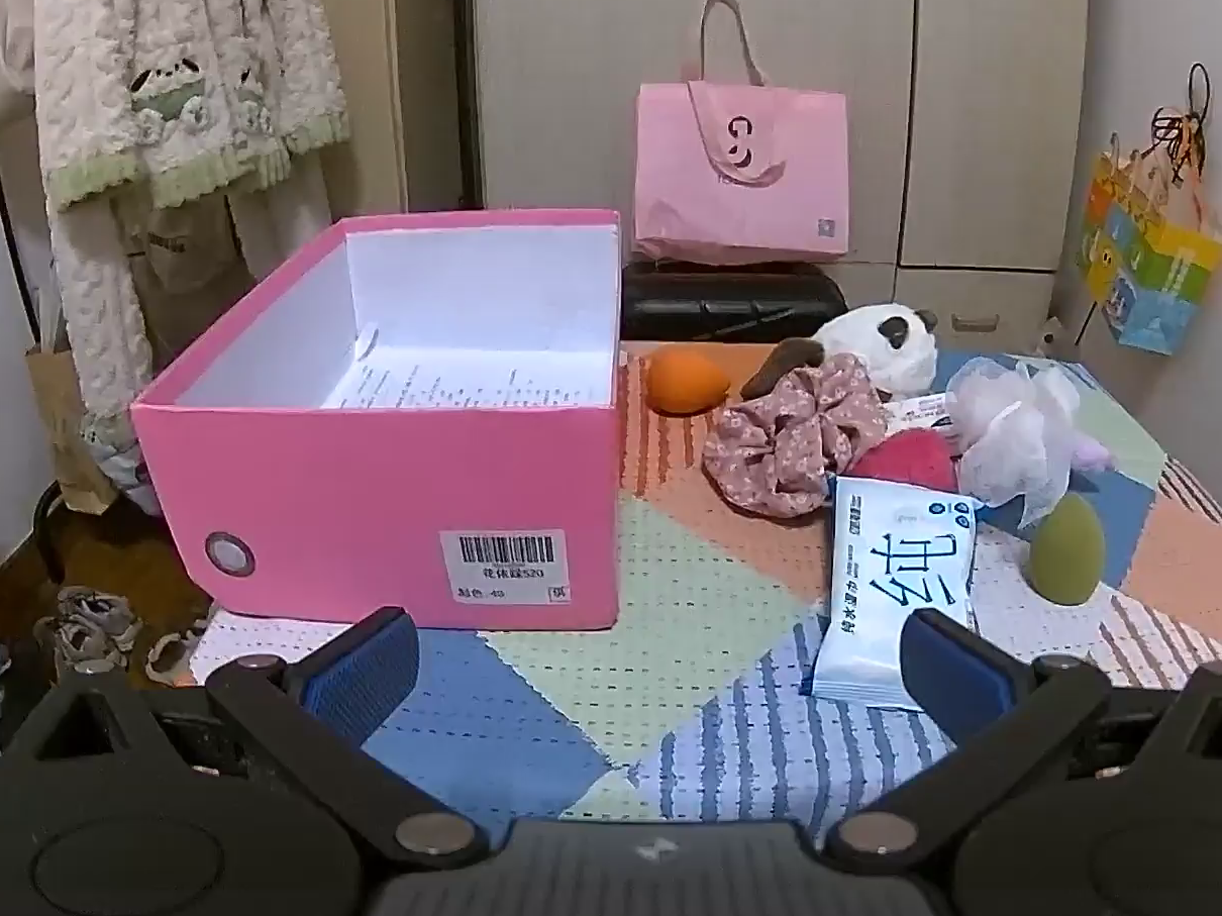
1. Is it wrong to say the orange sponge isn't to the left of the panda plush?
yes
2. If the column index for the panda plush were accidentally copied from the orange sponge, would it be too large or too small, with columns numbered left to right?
too small
